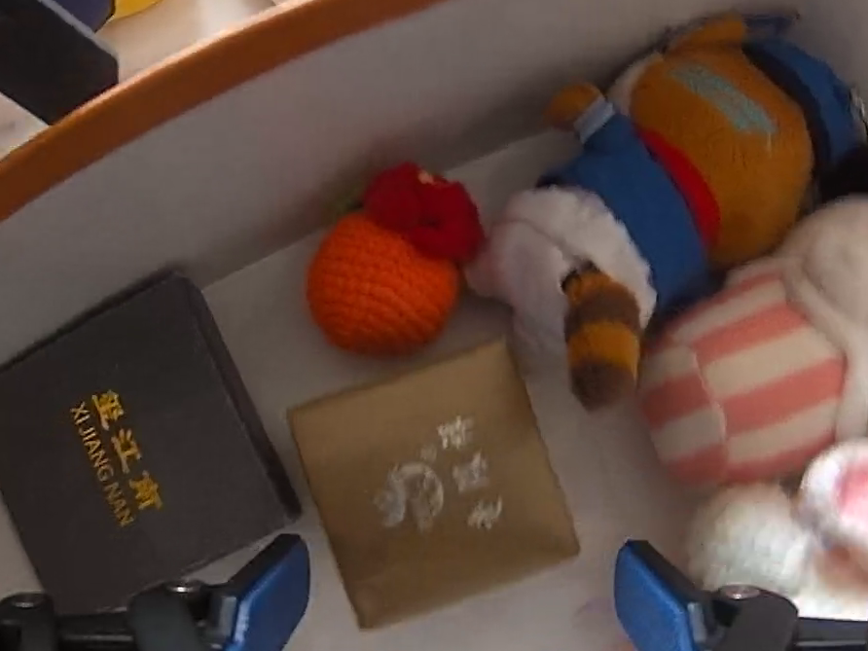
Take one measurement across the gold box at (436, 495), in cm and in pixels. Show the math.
True size ~ 5.7 cm
Edges: (393, 376), (473, 597)
Size in the image = sqrt((473 - 393)**2 + (597 - 376)**2) = 235 px
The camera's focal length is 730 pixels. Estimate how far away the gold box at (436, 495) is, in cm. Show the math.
Depth = focal length * true size / size in the image = 730 * 5.7 / 235 = 17.7 cm
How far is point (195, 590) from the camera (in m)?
0.095
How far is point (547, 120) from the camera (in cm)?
21.6
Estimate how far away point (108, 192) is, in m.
0.148
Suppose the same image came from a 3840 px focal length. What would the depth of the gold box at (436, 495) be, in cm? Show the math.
Depth = focal length * true size / size in the image = 3840 * 5.7 / 235 = 93.1 cm
